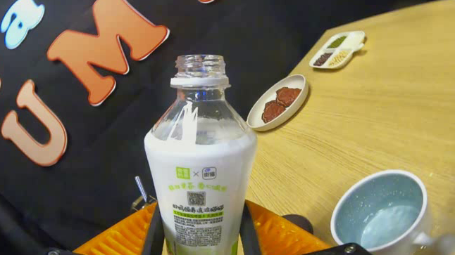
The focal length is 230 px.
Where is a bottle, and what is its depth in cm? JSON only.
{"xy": [200, 178], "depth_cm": 9.8}
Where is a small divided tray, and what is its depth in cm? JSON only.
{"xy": [338, 49], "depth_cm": 48.4}
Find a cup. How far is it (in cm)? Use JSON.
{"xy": [381, 214], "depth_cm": 11.6}
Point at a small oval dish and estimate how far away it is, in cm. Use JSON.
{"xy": [278, 102], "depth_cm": 51.3}
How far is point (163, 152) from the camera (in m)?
0.100
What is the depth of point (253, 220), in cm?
11.4
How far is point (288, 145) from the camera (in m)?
0.386
